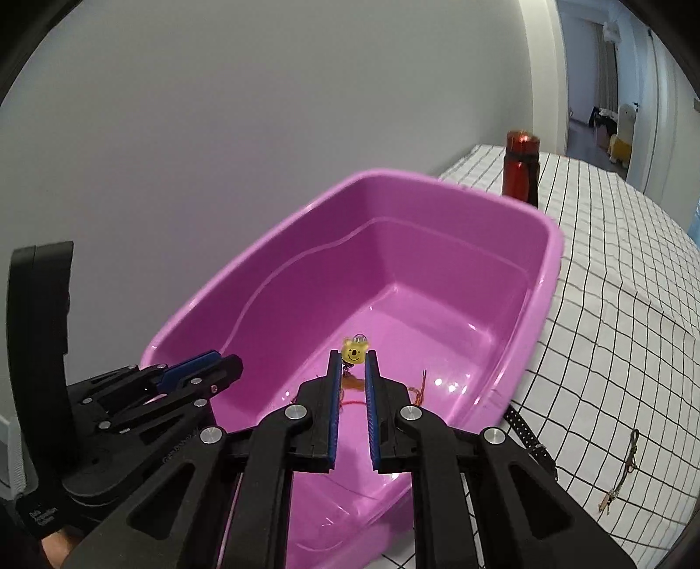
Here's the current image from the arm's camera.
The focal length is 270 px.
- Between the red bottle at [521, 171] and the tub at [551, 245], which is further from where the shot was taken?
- The red bottle sits farther back.
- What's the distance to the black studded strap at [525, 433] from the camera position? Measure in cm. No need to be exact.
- The depth is 23cm.
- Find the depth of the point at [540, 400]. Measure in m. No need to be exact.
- The depth is 0.25m.
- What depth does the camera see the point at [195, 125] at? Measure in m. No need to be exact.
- The camera is 0.24m from the point at [195, 125].
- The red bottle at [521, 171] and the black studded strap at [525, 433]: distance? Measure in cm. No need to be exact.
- Just about 41cm.
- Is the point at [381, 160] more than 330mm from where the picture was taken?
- yes
